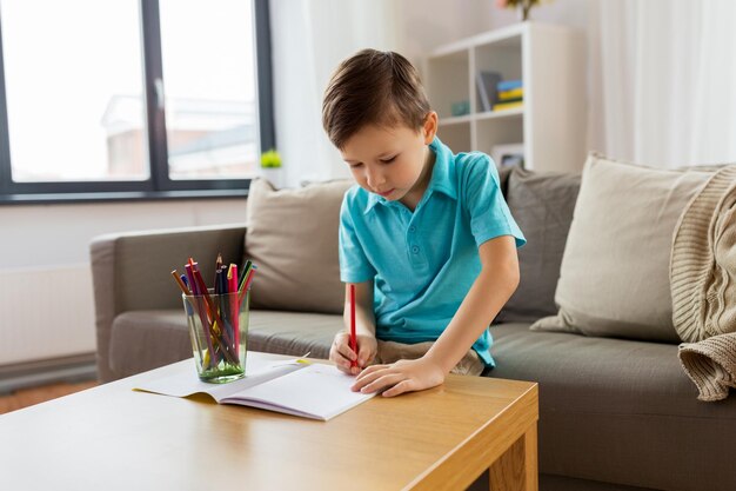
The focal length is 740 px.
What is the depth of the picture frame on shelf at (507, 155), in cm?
353.1
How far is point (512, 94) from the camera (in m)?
3.398
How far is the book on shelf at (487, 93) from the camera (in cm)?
354.3
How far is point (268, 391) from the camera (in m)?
1.034
